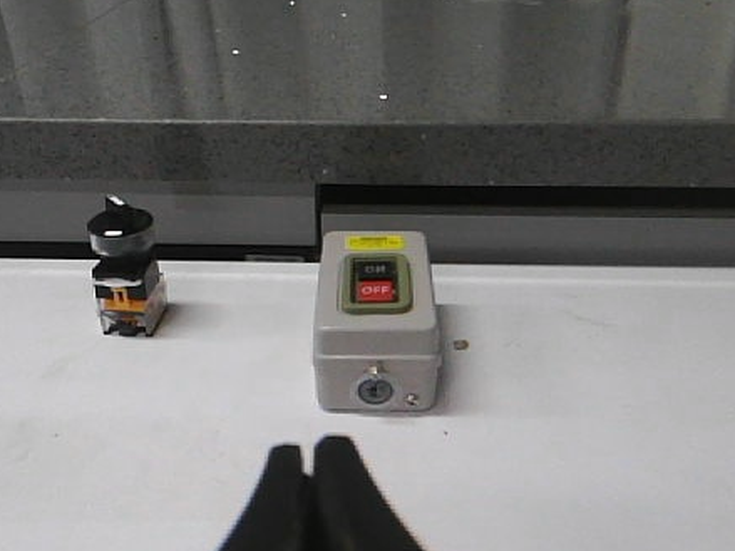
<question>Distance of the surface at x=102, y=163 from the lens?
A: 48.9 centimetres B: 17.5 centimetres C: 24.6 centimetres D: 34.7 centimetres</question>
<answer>A</answer>
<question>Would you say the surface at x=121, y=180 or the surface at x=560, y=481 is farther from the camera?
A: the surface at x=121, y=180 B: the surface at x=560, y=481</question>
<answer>A</answer>
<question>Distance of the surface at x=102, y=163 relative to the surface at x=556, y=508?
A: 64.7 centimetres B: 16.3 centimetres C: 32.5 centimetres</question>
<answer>C</answer>
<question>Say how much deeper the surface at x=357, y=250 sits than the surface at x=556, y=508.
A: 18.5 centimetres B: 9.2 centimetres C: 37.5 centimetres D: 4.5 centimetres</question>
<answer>B</answer>
